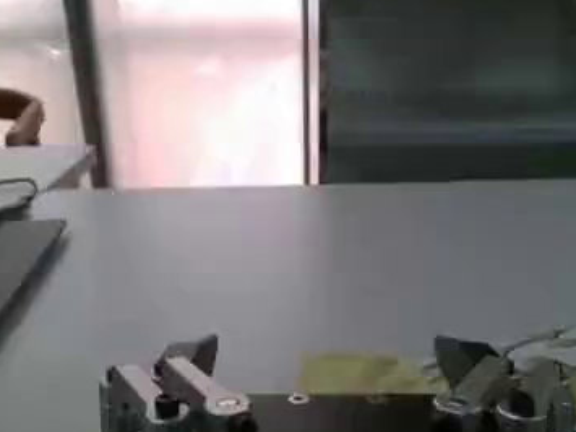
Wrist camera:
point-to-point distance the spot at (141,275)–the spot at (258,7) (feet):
4
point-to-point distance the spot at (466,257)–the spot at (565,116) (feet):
3
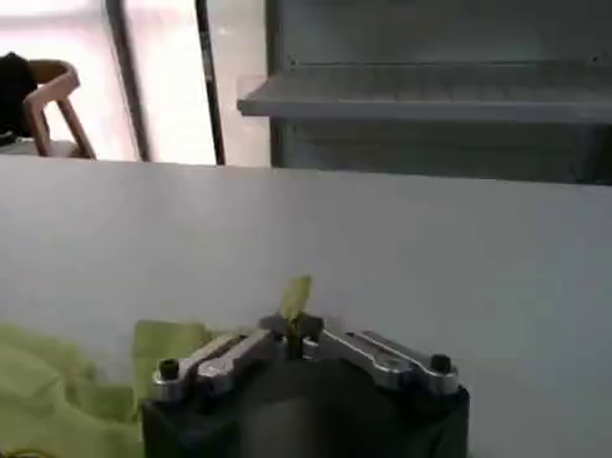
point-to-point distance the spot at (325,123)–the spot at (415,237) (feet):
3
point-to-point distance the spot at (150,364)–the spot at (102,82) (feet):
6
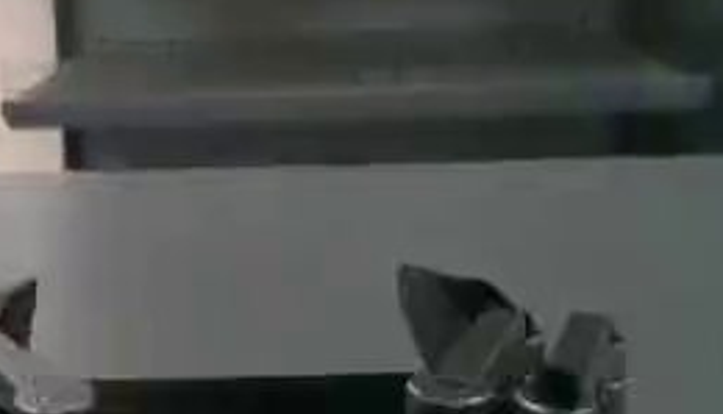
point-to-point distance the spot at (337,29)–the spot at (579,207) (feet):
3
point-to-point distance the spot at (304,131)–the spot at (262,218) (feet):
3
